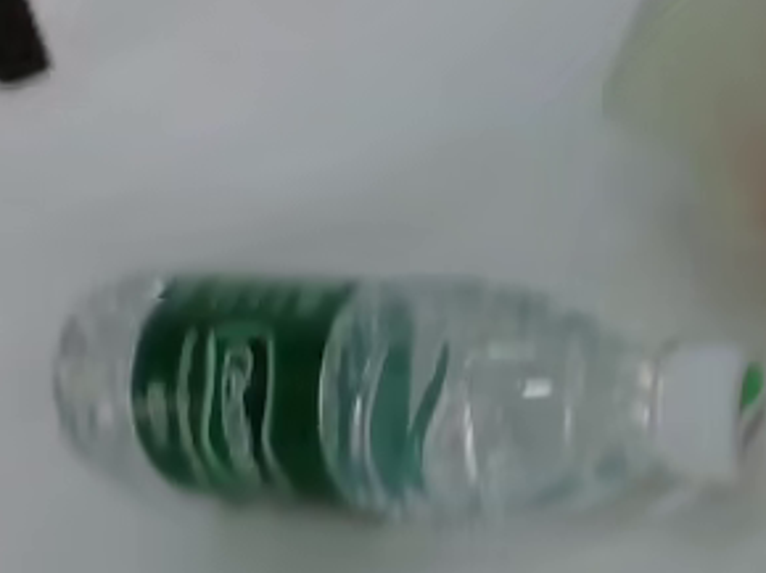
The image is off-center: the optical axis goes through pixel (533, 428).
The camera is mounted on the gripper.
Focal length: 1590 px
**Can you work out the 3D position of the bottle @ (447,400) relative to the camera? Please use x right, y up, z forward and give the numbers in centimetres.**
[-2.0, 0.7, 37.1]

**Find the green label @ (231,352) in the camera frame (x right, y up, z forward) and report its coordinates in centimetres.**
[-7.2, 1.8, 38.4]

